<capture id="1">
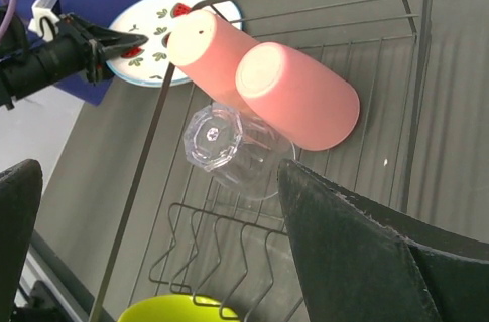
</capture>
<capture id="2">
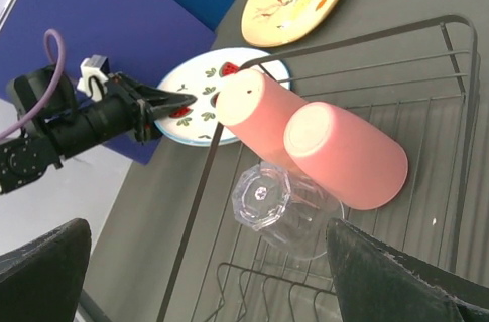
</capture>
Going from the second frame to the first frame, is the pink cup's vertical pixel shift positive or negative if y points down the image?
Negative
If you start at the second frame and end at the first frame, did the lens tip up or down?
Down
